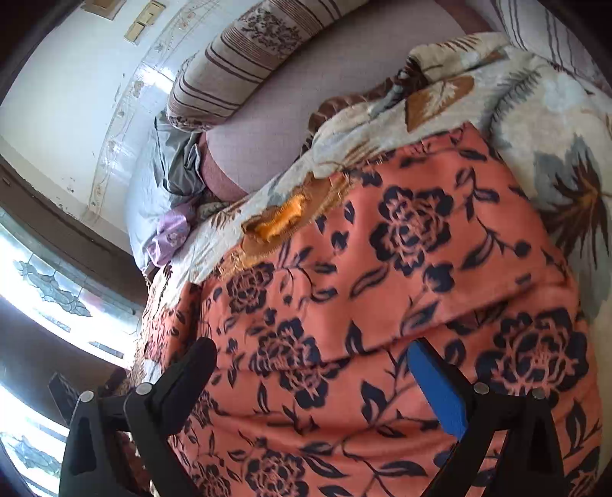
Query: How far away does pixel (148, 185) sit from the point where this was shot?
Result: 59.1 centimetres
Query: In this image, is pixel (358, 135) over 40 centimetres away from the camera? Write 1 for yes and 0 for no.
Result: 0
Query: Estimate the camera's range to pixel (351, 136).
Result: 31.4 centimetres
